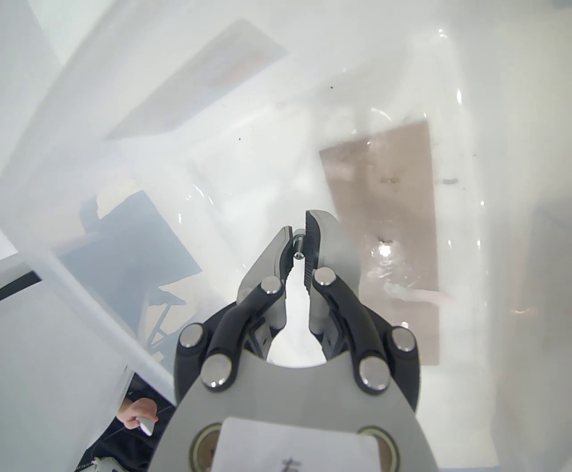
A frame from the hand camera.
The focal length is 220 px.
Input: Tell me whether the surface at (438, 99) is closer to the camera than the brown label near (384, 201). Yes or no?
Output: Yes
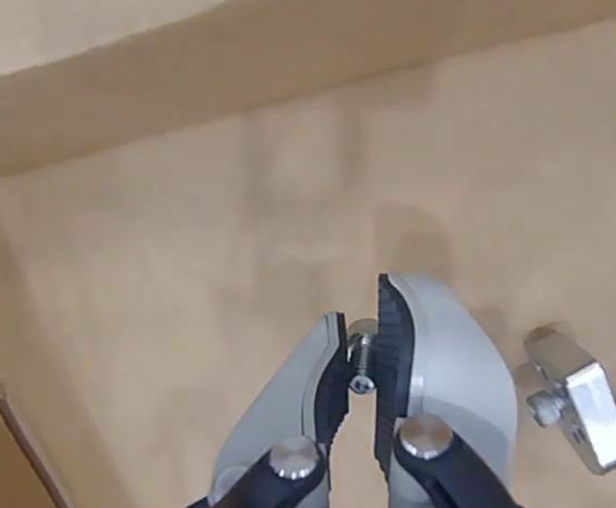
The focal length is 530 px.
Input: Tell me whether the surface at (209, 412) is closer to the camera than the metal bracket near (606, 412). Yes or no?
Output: No
